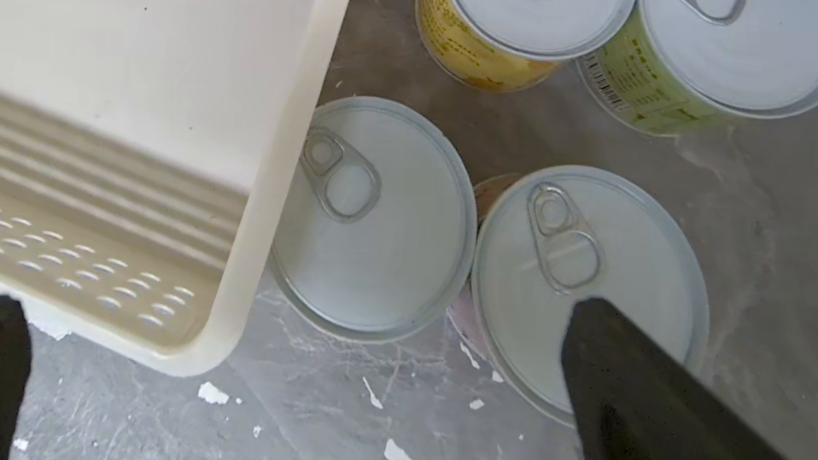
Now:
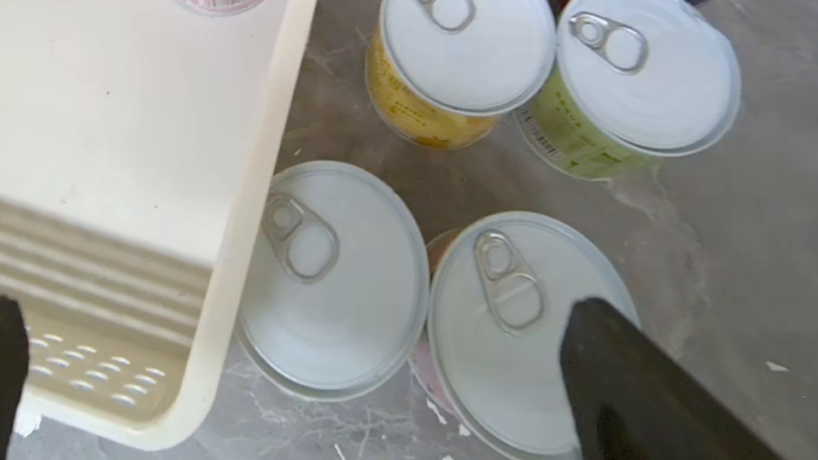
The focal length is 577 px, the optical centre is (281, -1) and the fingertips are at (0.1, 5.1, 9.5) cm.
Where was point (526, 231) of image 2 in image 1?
[588, 188]
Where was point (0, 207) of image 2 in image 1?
[36, 116]
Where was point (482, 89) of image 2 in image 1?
[548, 30]
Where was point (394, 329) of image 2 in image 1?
[435, 277]
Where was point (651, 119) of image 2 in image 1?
[740, 75]
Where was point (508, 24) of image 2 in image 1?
out of view
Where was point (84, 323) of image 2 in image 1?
[114, 236]
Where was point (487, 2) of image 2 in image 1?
out of view
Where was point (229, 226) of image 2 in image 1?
[266, 158]
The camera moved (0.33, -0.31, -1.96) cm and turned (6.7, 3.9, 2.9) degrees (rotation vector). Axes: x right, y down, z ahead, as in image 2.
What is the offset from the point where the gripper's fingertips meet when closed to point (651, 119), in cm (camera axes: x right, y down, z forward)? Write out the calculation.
Same point in image 1: (740, 75)
Lens distortion: small
With the camera's turn undone = (740, 75) rotated by (-6.7, -3.9, -2.9) degrees = (692, 117)
Parallax in x = 692 - 651 = 41 px
Pixels from centre = 692 - 281 = 411 px
Depth = (focal length × move right - pixels from centre × move ahead) / parallax = (577 × 0.33 - 411 × (-1.96)) / 41 = (190.41 - (-805.56)) / 41 = 995.97 / 41 = 24.3 cm
Right of the camera ≈ 15.6 cm
Down from the camera ≈ 4.7 cm
From the fingertips = (right, down, depth) - fingertips = (15.6, 4.7, 24.3) - (0.1, 5.1, 9.5) = (15.5, -0.4, 14.8) cm
If I closed now, would that point be between the fingertips? no
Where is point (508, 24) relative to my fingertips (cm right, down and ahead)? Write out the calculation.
Same point in image 1: out of view, so can't triangulate
Depth ≈ 25.1 cm
Right of the camera = (x - centre x) × depth / focal length = (508 - 281) × 25.1 / 577 = 9.9 cm
Down from the camera = (y - centre y) × depth / focal length = (24 - (-1)) × 25.1 / 577 = 1.1 cm
From the fingertips = (right, down, depth) - fingertips = (9.9, 1.1, 25.1) - (0.1, 5.1, 9.5) = (9.8, -4.0, 15.6) cm
If I closed now, would that point be between the fingertips? no
